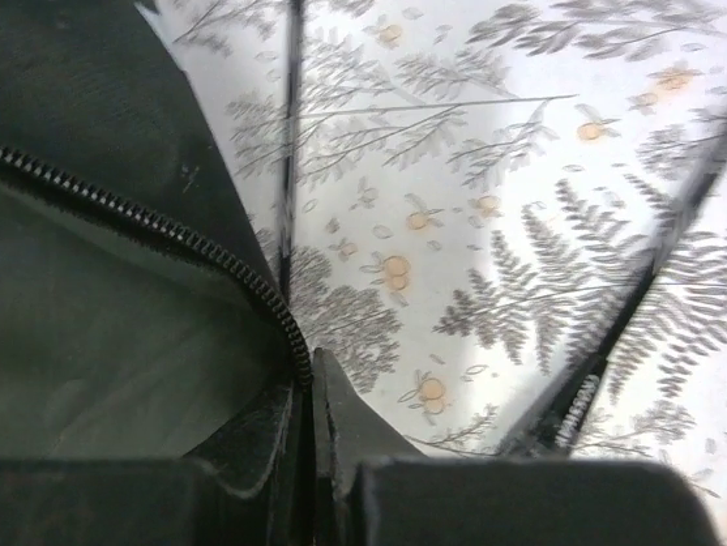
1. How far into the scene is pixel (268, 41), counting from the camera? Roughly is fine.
30 cm
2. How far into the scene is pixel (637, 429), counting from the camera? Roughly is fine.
25 cm
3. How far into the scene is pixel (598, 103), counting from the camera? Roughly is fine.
27 cm
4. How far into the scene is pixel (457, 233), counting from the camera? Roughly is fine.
27 cm
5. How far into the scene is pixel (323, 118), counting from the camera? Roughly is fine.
29 cm
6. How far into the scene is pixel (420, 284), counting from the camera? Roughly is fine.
27 cm
